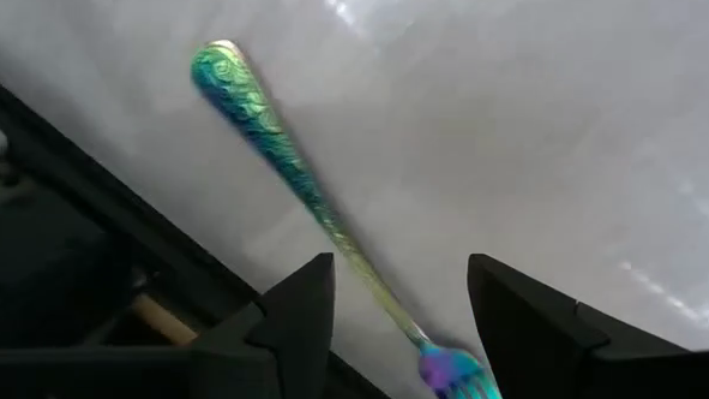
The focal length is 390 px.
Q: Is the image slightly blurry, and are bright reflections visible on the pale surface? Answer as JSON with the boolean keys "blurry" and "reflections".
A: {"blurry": true, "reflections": true}
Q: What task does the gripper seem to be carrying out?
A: It seems to be reaching to pick up a fork from a pale surface.
Q: So how far away from us is the teal fork at 293,180 in this picture? Answer in millimeters.
A: 157 mm
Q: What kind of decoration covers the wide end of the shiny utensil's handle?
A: raised swirls
